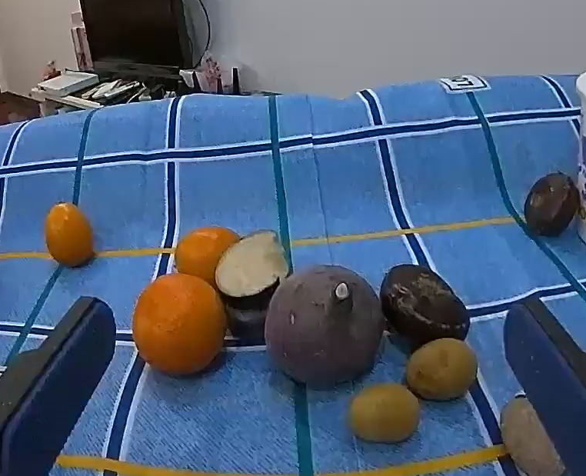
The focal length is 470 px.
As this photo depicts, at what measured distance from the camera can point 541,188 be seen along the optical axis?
27.1 centimetres

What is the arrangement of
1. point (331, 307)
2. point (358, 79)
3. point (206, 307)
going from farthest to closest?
point (358, 79) → point (206, 307) → point (331, 307)

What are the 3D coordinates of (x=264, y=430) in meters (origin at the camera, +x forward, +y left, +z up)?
(0.189, 0.012, -0.082)

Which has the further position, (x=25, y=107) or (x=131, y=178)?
(x=25, y=107)

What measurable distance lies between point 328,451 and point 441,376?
54mm

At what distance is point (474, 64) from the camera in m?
1.157

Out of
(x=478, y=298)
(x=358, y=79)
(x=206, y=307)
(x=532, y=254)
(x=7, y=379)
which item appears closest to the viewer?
(x=7, y=379)

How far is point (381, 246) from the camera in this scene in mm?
287

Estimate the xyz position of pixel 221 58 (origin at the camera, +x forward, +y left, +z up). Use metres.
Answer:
(1.735, 0.283, 0.694)

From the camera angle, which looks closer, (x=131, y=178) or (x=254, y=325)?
(x=254, y=325)

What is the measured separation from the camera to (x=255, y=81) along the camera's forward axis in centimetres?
169.3

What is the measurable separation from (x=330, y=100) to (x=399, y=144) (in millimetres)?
68

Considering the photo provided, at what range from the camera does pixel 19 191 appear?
1.121 feet

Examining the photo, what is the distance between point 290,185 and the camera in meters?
0.326

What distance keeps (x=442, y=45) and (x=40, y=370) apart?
132.3cm

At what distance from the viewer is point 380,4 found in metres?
1.232

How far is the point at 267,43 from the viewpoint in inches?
61.65

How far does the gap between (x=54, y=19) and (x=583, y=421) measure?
126.73 inches

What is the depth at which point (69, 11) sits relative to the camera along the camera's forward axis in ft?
7.660

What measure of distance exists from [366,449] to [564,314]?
0.122 metres

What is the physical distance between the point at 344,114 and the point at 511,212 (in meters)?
0.140

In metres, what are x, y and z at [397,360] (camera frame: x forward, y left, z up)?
(0.213, -0.048, -0.058)

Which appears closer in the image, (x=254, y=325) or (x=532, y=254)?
(x=254, y=325)
